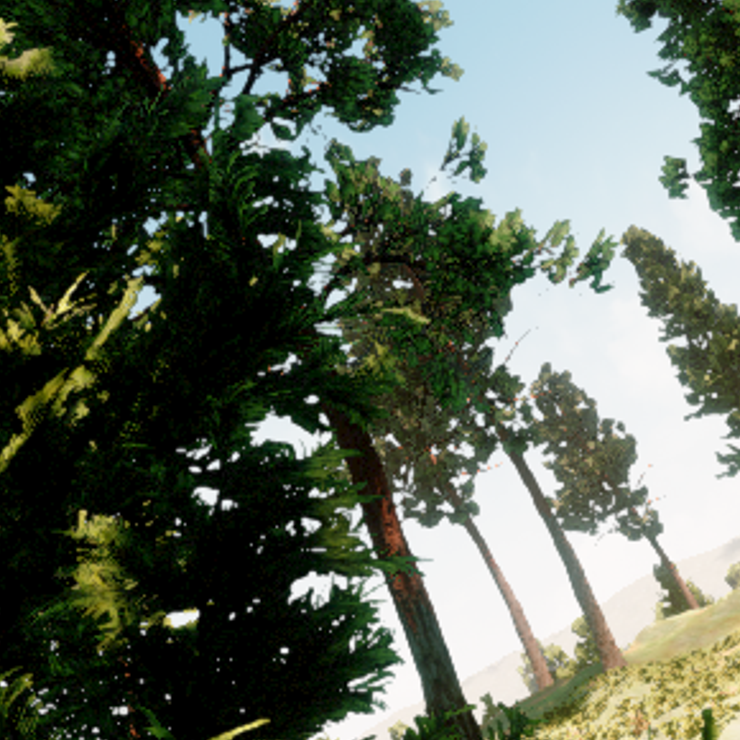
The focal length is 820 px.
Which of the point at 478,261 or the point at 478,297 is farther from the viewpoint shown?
the point at 478,261

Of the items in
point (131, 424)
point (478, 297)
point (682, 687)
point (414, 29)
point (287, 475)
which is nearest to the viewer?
point (287, 475)

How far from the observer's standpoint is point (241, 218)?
2.60 meters

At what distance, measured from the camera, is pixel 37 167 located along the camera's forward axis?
397 cm

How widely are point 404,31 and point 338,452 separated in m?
11.8

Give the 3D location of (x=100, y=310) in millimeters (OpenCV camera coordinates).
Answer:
(-1274, -300, 4385)

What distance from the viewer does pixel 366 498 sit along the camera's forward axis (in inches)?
105

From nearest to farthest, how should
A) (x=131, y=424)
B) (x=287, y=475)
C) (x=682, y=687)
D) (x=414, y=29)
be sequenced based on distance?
(x=287, y=475), (x=131, y=424), (x=414, y=29), (x=682, y=687)

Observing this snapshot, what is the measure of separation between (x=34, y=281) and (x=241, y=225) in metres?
1.84

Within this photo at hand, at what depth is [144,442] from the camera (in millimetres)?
3126

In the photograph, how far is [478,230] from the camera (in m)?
9.57

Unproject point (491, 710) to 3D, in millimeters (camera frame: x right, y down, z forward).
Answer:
(8496, 23057, 55146)

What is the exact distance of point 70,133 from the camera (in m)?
4.03

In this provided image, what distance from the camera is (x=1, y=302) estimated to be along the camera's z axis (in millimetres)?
3587

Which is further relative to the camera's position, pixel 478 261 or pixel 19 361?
pixel 478 261

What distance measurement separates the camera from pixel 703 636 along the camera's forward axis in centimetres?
3634

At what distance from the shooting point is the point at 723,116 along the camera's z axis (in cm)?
1750

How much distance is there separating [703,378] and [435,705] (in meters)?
44.4

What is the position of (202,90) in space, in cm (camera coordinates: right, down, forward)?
(-76, -135, 414)

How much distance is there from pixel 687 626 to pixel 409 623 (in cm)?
3347

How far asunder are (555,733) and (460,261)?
27.8m

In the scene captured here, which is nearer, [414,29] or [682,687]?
[414,29]

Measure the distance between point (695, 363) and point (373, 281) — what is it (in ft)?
73.6
